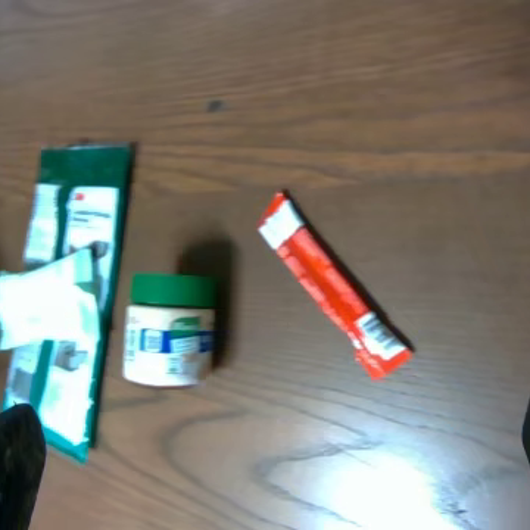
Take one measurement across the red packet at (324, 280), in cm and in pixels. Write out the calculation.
Physical size ≈ 15.3 cm
Edges: (266, 208), (394, 368)
Size in the image = √((394 − 266)² + (368 − 208)²) = 205 px
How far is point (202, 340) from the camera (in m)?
0.362
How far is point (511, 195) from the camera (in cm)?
30.0
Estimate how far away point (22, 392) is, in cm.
49.1
